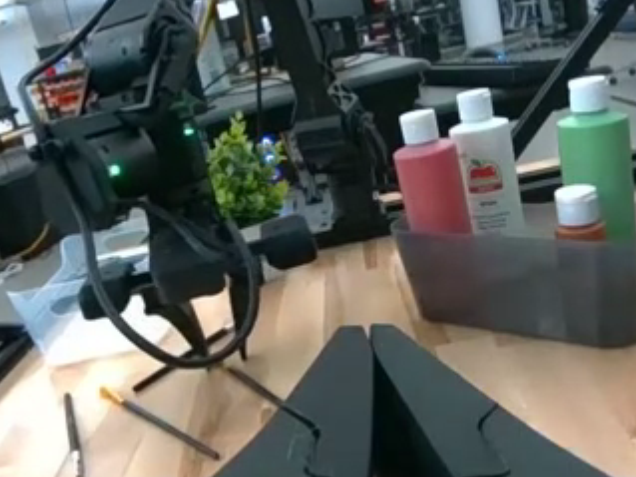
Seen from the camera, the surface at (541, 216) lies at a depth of 647 mm.
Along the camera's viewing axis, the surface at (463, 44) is 4336 mm out.
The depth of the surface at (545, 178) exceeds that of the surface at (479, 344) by 303 mm.
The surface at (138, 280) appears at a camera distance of 496 mm.
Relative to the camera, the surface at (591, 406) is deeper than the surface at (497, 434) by 319 mm.
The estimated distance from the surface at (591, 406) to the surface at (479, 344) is 109 mm.
